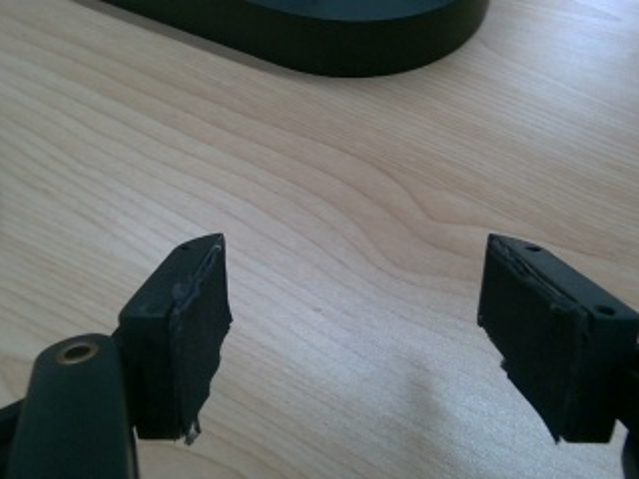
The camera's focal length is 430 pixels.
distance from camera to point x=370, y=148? 184 millimetres
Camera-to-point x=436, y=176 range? 177 millimetres
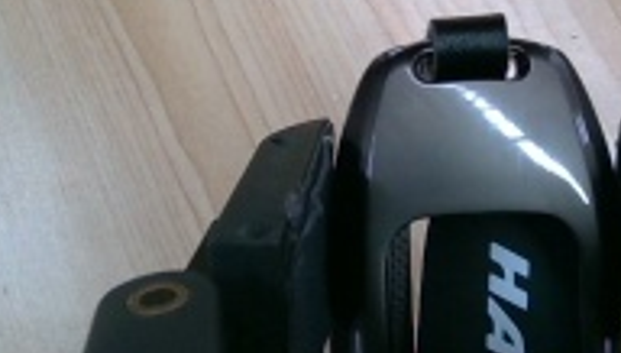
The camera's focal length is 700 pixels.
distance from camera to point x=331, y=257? 94 millimetres
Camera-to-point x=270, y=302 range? 75 millimetres
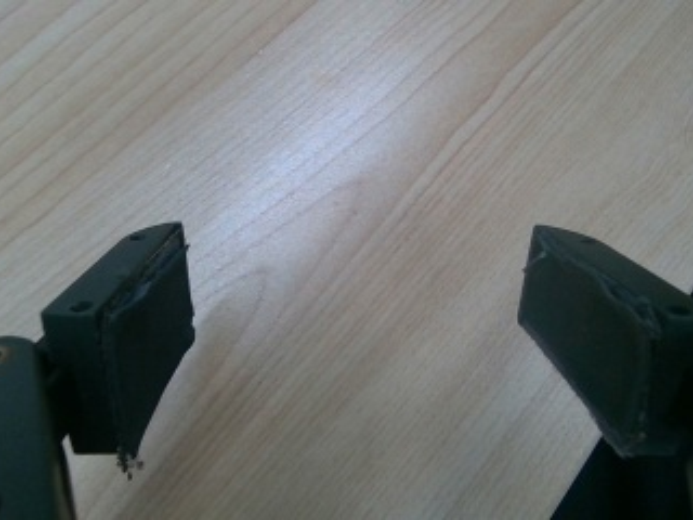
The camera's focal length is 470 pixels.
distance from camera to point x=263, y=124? 143 millimetres
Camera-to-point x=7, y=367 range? 64 millimetres
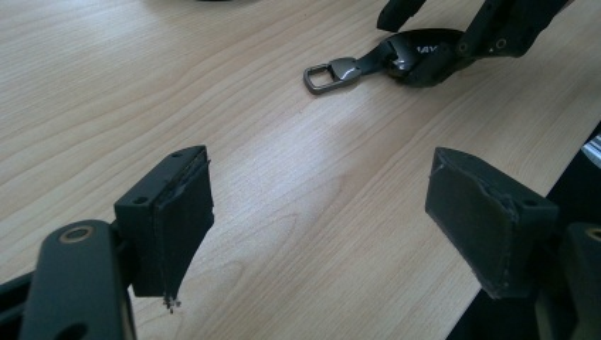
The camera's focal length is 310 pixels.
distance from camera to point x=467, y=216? 86 millimetres
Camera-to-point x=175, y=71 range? 210 millimetres
